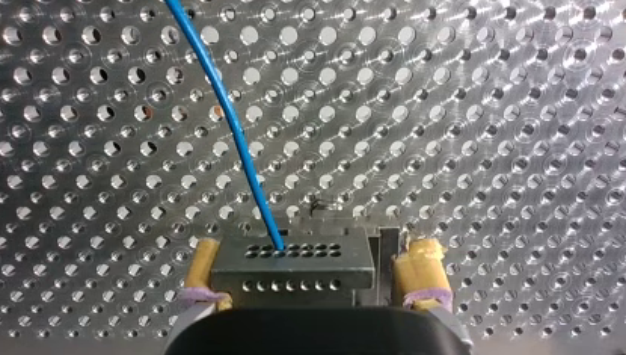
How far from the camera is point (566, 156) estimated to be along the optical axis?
0.277m

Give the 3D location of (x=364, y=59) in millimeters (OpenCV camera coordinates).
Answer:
(28, -64, 249)

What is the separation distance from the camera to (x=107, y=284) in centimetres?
29.8

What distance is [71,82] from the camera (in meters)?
0.251

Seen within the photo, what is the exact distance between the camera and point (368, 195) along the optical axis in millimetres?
281

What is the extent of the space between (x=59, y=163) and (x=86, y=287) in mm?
87

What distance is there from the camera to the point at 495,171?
0.279 m

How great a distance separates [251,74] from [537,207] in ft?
0.644

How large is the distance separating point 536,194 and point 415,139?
8.8 cm

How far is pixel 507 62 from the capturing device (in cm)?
25.3

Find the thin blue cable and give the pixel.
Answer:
(240,139)

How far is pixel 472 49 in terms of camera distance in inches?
9.82

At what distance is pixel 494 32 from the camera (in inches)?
9.70

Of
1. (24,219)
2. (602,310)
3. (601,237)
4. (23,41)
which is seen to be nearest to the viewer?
(23,41)

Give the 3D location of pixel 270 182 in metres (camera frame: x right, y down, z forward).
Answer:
(-0.026, 0.003, 0.275)

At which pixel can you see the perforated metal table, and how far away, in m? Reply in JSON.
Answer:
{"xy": [519, 111], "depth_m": 0.265}

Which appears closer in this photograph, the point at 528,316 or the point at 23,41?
the point at 23,41

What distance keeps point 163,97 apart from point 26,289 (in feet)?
0.535

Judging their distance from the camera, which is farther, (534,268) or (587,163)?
(534,268)
